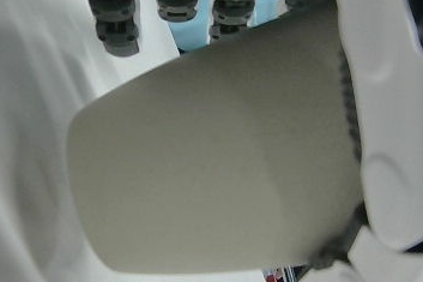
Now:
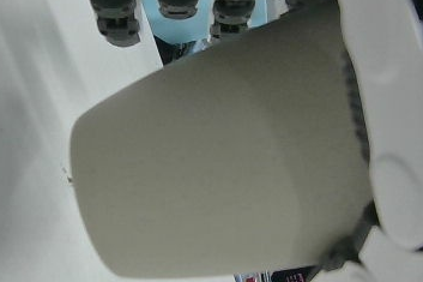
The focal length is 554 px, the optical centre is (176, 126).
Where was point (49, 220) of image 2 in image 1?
hidden
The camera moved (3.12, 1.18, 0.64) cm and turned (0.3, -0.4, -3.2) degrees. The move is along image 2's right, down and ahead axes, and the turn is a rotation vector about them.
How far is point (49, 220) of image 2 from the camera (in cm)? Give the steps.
Same point in image 1: hidden, so can't triangulate
Estimated depth ~ 23.6 cm
